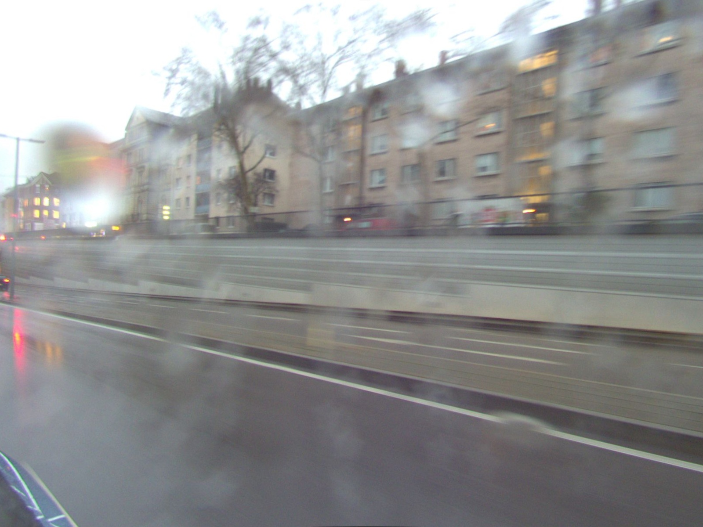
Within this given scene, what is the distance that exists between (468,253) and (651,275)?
531cm

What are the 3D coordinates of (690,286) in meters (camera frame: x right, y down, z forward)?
(8.34, 0.54, 10.45)

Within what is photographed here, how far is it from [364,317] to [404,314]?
1.76 metres

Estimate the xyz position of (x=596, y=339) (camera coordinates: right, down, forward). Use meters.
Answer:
(6.72, 2.04, 11.77)

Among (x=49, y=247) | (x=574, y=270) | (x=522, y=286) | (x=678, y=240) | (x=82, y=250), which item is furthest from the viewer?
(x=49, y=247)

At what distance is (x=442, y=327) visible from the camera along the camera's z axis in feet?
50.1

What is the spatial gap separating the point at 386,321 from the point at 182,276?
57.2ft

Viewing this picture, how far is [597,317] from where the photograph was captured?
468 inches

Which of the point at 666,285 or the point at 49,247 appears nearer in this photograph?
the point at 666,285

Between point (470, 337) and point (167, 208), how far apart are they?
149 ft

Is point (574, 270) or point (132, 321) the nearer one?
point (132, 321)

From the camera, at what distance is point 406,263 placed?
650 inches

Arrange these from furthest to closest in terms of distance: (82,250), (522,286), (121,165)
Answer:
1. (121,165)
2. (82,250)
3. (522,286)

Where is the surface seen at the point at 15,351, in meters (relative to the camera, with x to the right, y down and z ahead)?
(-6.06, 1.55, 8.16)

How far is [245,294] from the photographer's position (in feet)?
78.8

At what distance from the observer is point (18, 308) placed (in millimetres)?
18726

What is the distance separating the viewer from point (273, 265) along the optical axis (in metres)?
22.4

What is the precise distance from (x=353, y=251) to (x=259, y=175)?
1166 inches

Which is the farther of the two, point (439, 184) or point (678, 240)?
point (439, 184)

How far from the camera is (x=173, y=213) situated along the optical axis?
170ft

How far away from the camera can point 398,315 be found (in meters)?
15.9

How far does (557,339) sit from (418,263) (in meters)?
5.49

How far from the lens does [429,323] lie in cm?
1546
